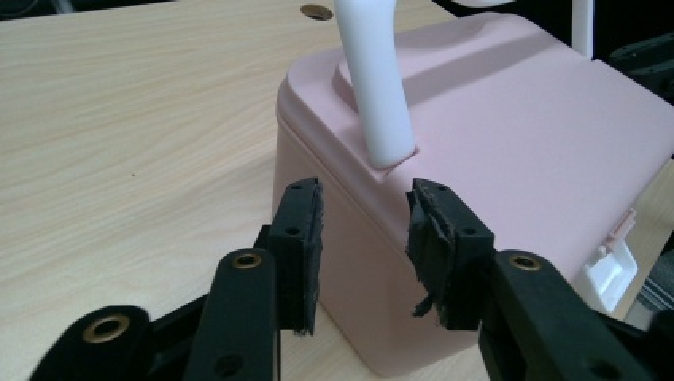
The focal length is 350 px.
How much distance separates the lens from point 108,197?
0.27 meters

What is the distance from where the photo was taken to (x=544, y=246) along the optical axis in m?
0.12

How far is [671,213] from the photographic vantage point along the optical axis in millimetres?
392

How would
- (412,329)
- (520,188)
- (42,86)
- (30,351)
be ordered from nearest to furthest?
1. (520,188)
2. (412,329)
3. (30,351)
4. (42,86)

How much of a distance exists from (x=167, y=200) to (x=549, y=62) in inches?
11.28

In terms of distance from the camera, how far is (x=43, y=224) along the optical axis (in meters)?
0.24

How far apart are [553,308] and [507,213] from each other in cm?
7.3

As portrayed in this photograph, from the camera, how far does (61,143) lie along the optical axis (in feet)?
0.94

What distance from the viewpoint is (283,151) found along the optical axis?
18.6cm

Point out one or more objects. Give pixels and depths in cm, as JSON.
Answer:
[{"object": "box", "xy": [491, 159], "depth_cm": 14.9}]

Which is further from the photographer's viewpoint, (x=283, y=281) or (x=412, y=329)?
(x=412, y=329)

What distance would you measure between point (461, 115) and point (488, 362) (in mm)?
120

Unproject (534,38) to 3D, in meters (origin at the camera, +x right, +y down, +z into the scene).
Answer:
(0.131, -0.101, 0.226)

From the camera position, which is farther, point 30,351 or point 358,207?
point 30,351

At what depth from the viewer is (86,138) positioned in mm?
295

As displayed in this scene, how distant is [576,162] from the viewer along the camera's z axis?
0.16 m

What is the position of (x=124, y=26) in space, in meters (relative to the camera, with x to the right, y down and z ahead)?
(-0.250, -0.194, 0.403)

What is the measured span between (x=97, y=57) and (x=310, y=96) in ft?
1.07
